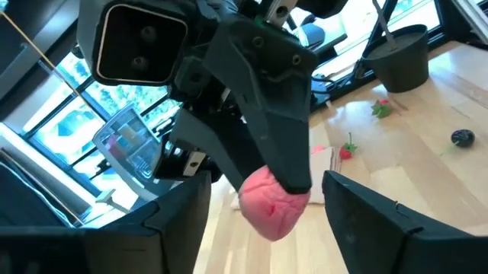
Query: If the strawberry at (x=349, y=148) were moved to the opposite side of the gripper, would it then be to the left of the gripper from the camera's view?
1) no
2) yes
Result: 2
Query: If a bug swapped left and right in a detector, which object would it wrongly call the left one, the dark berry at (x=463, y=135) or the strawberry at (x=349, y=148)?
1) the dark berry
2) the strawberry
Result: 1
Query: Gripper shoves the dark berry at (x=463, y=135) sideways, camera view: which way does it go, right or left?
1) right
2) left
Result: 1
